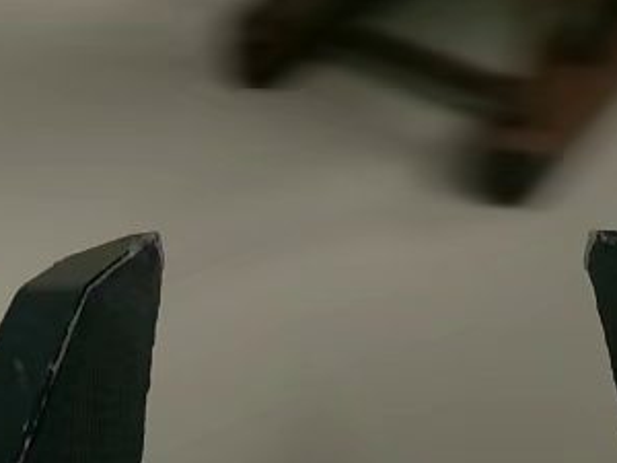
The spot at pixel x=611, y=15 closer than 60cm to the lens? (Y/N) Y
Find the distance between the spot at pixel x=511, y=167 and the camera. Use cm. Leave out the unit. 22.4
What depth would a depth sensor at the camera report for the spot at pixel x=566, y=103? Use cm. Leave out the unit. 22.7
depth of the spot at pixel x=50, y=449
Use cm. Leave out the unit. 6.5
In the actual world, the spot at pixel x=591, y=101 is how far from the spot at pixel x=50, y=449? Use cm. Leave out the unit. 20.1
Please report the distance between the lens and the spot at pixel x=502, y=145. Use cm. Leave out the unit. 22.7
